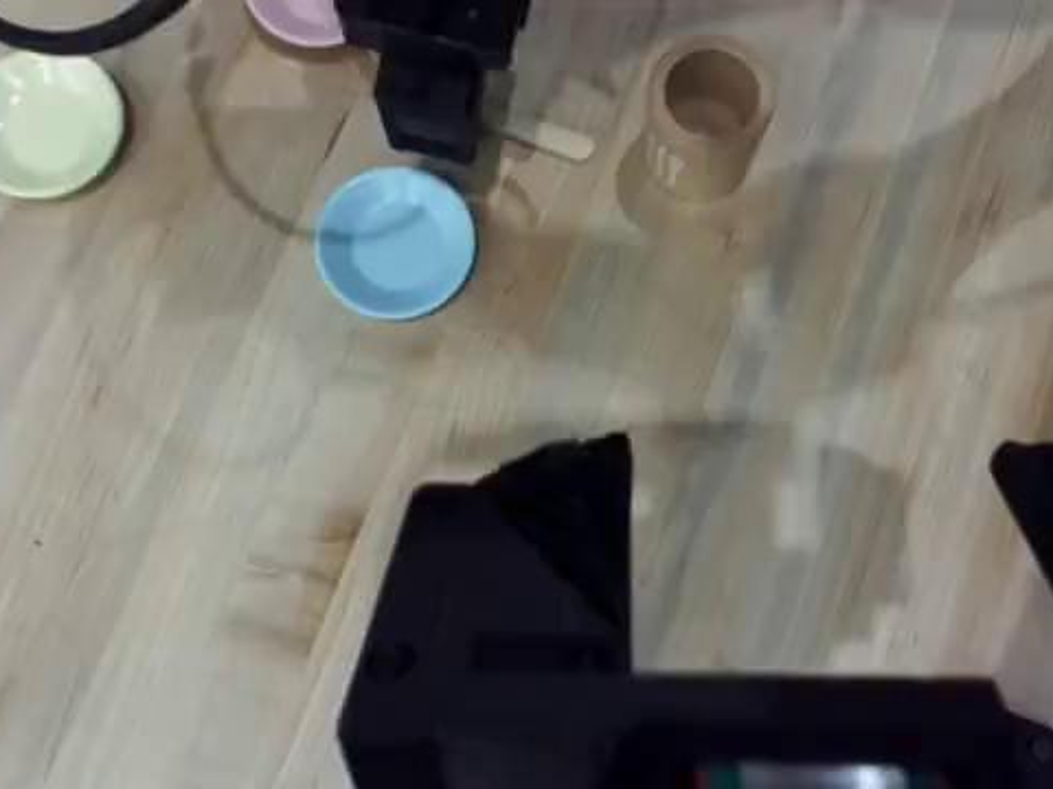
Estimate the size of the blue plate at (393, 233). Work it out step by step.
True span: about 7.9 cm
Opposite edges: (314, 243), (474, 243)
Span in the image = 474 - 314 = 160 px
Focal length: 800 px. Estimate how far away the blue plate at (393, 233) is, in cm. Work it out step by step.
Depth = focal length * true span / span in the image = 800 * 7.9 / 160 = 39.5 cm
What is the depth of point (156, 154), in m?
0.410
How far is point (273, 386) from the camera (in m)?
0.397
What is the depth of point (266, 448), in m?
0.393
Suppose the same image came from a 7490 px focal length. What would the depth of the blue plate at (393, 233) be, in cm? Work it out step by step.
Depth = focal length * true span / span in the image = 7490 * 7.9 / 160 = 369.8 cm
